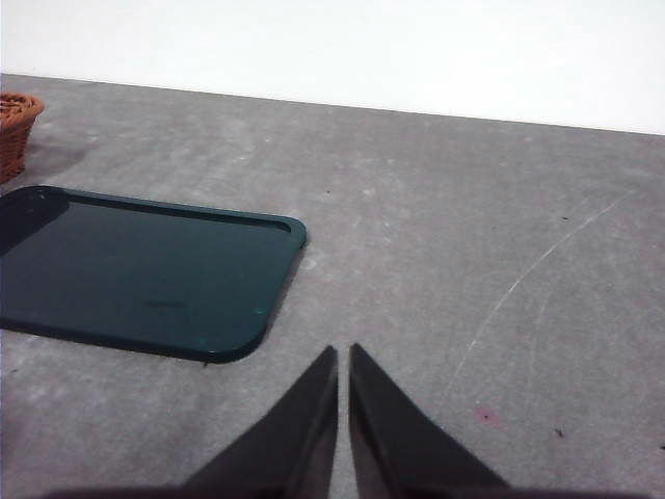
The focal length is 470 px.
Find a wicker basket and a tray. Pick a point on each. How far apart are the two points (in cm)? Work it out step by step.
Wicker basket: pixel (19, 108), depth: about 42.9 cm
Tray: pixel (107, 270), depth: about 33.5 cm
Gap in the image plane: about 19.3 cm
Depth gap = 42.9 - 33.5 = 9.4 cm
Straight-line distance = sqrt(gap in the image plane^2 + depth gap^2) = sqrt(19.3^2 + 9.4^2) = 21.5 cm
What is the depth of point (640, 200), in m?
0.479
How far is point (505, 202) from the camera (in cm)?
46.0
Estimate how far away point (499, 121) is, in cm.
67.1
